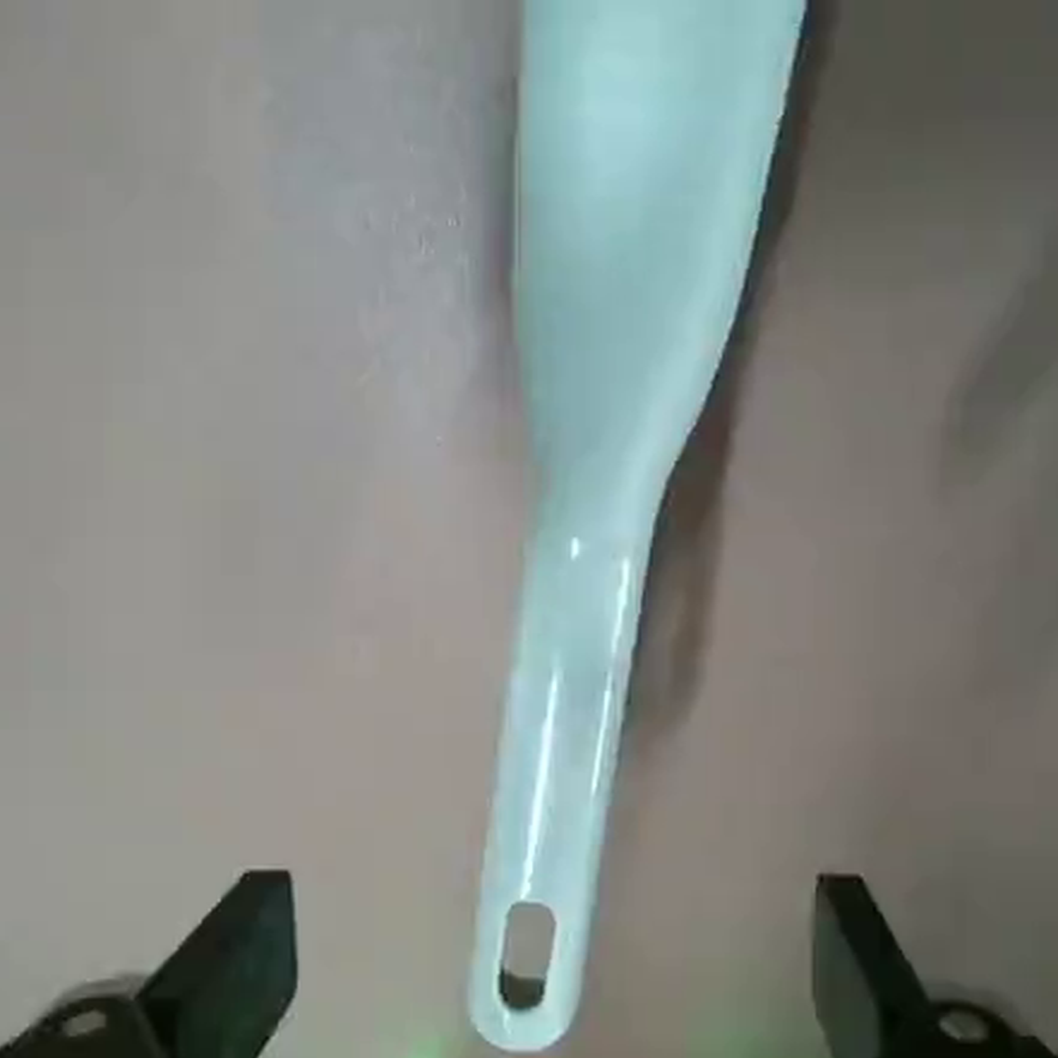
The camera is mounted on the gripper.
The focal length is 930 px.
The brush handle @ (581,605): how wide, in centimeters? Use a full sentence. The real width of the brush handle @ (581,605) is roughly 2.3 cm.
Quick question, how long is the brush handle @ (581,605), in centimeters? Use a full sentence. In real life, the brush handle @ (581,605) is about 11.2 cm long.
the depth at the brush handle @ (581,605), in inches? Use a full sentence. The depth of the brush handle @ (581,605) is 7.4 in.
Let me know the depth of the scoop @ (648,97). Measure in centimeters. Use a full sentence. The z-distance from the camera to the scoop @ (648,97) is 15.0 cm.
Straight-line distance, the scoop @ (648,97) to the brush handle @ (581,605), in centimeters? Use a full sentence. The Euclidean distance from the scoop @ (648,97) to the brush handle @ (581,605) measures 9.2 cm.
